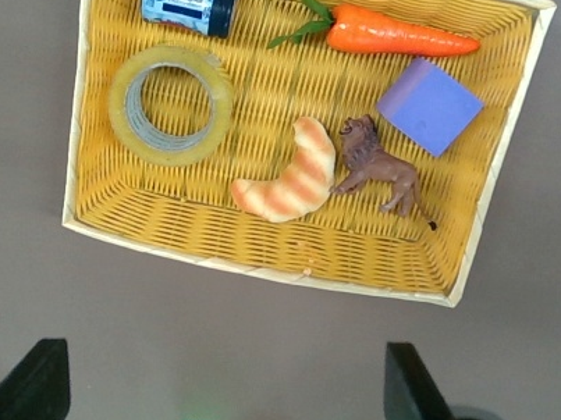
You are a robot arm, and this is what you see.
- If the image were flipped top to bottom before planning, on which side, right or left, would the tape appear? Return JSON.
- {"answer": "left"}
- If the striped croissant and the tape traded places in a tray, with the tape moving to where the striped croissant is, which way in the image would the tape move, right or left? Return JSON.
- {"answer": "right"}
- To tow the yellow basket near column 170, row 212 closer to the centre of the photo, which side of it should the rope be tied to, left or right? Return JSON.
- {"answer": "right"}
